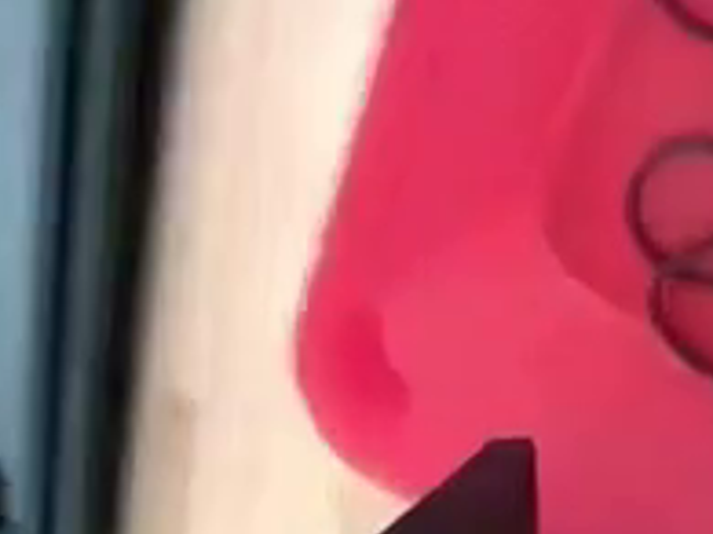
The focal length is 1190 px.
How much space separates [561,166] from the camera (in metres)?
0.219

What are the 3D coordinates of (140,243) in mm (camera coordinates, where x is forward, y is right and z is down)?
(295, -50, -5)

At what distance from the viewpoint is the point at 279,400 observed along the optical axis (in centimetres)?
29.0

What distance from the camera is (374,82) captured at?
15.3cm

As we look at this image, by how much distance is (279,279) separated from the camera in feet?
0.903

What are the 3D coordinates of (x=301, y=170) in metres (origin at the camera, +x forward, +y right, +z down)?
(0.260, -0.010, -0.020)

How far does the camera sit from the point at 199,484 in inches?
12.57

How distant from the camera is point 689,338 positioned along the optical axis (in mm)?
219

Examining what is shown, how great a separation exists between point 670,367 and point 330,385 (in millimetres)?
73

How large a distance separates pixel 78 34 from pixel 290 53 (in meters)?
0.044

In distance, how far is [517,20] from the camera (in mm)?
190

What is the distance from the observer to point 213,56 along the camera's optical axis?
0.261m

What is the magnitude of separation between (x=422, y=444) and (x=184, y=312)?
0.411 ft

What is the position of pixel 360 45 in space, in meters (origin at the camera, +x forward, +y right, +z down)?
(0.241, 0.002, -0.044)

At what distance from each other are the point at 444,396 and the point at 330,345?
22 millimetres

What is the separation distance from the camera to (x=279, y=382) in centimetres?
28.7

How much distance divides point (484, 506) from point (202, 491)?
0.240 meters
